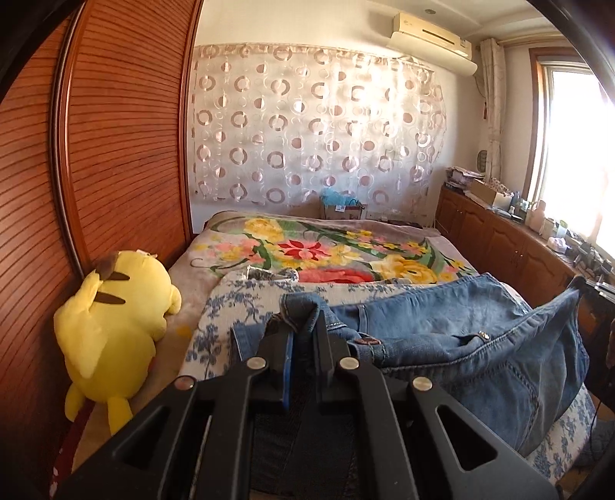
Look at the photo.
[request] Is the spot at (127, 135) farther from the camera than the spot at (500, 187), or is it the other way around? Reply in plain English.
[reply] Given the spot at (127, 135) and the spot at (500, 187), the farther one from the lens is the spot at (500, 187).
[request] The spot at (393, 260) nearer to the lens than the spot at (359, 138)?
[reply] yes
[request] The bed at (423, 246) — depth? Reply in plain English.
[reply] The depth of the bed at (423, 246) is 1.229 m.
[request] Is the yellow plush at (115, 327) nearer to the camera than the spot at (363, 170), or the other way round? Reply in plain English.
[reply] In the depth comparison of the spot at (363, 170) and the yellow plush at (115, 327), the closer one is the yellow plush at (115, 327).
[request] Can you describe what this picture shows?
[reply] A dark gripper is at a denim garment on a bed with floral bedding, in a bedroom with a yellow plush toy, reddish-brown wood panels on the left, a patterned curtain, an air conditioner and a cluttered wooden cabinet by a bright window.
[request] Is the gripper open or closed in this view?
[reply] The gripper looks closed, or nearly so, with its jaws together around part of the denim.
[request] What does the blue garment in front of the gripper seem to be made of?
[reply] It seems to be made of denim.
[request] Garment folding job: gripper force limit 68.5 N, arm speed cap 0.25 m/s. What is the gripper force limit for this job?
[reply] 68.5 N
